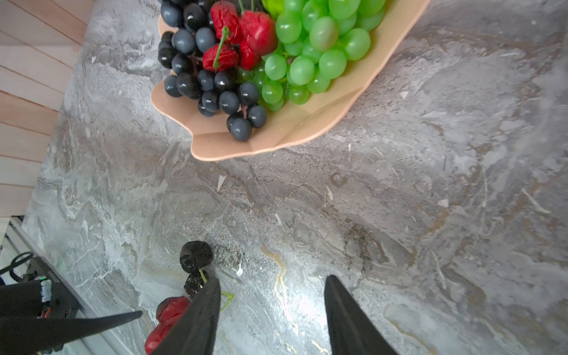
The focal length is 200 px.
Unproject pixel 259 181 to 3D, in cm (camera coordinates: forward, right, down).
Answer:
(21.2, -1.2, 0.8)

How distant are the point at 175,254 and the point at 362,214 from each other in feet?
0.716

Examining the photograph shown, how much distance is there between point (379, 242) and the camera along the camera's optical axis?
0.156 metres

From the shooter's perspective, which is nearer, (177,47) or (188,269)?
(177,47)

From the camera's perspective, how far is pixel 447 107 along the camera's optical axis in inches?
5.98

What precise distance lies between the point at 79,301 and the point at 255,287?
0.327m

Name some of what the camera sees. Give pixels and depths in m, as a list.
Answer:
- green grapes (316, 52): 0.140 m
- peach-pink fruit bowl (277, 135): 0.163 m
- purple grapes (211, 89): 0.181 m

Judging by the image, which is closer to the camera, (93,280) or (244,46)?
(244,46)

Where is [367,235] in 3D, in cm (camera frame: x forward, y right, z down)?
(16.0, 7.9, 4.7)

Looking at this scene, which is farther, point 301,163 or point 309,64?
point 301,163

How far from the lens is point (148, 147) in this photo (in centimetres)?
30.6

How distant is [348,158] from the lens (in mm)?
177

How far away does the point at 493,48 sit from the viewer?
14.6 cm

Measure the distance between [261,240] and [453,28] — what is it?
0.235m

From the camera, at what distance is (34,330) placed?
0.378ft

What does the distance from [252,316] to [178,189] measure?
0.166 metres

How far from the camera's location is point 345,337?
73mm

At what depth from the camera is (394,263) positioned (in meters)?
0.149
